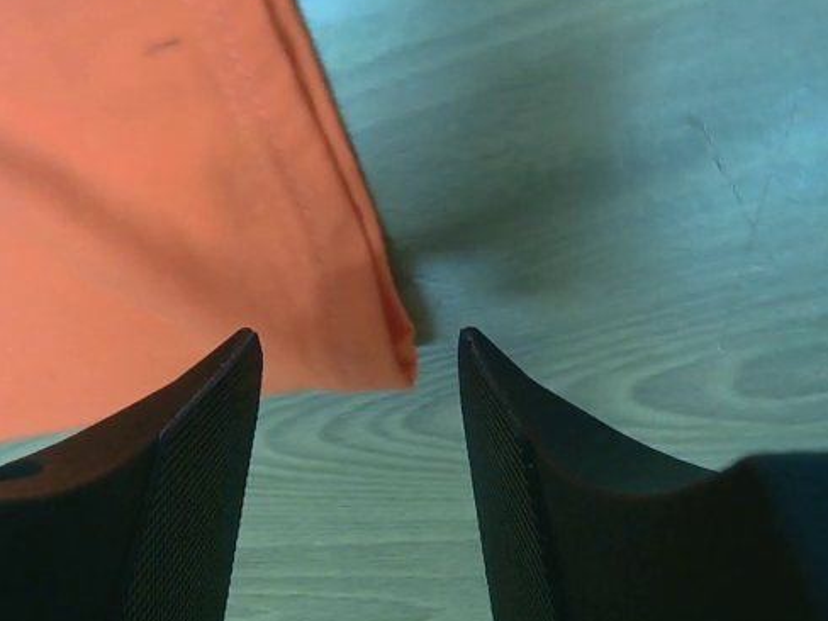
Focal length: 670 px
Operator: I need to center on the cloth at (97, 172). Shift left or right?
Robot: left
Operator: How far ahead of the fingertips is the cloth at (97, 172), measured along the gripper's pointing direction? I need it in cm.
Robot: approx. 5.3 cm
